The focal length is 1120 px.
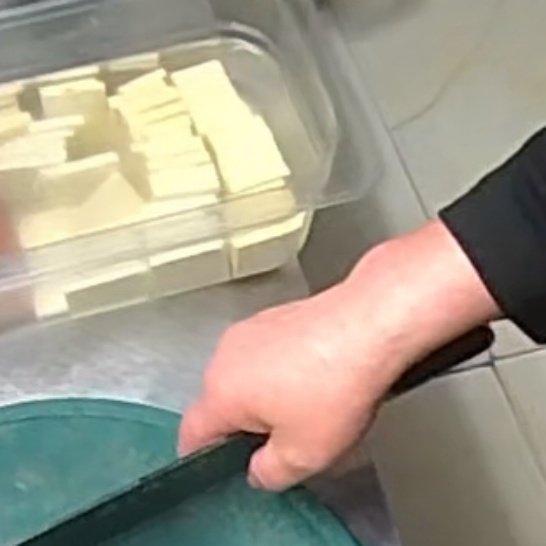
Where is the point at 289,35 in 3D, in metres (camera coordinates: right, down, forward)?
(0.009, -0.131, 0.627)

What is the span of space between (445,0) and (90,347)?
134.4 centimetres

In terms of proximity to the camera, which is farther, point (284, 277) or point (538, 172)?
point (284, 277)

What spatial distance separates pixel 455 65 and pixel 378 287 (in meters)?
1.446

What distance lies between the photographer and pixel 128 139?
2.032 ft

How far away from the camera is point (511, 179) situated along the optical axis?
17.57 inches

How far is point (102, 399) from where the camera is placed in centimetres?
57.6

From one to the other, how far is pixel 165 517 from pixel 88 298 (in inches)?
4.99

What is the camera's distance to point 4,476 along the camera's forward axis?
556mm

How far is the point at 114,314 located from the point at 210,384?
5.81 inches

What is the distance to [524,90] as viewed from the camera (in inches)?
67.70

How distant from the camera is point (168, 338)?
608mm

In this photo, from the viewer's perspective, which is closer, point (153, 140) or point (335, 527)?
point (335, 527)

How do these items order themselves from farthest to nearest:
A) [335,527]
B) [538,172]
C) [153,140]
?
1. [153,140]
2. [335,527]
3. [538,172]

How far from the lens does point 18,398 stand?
1.932 ft

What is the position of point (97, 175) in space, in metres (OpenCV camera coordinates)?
(-0.096, -0.053, 0.609)

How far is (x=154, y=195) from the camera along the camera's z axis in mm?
601

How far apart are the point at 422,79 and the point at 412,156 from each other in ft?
0.719

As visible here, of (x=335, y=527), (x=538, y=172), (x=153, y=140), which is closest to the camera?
(x=538, y=172)

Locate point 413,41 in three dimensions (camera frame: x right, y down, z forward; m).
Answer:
(0.217, -0.361, 1.788)

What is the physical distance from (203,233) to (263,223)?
1.21 inches

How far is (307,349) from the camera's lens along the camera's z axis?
450 mm

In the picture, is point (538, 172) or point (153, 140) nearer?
point (538, 172)
